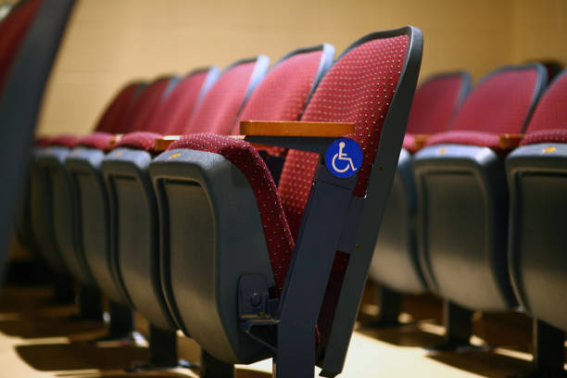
Between the theater seat at pixel 144,206 and the seat back at pixel 379,146, which is further from where the shot was taken?

The theater seat

I want to know how far the armrest at pixel 295,133 is from the camera. (in m)

Roughly 2.01 m

Edge to edge, how wide is the armrest at pixel 295,133 (m)?

Roughly 0.05 m

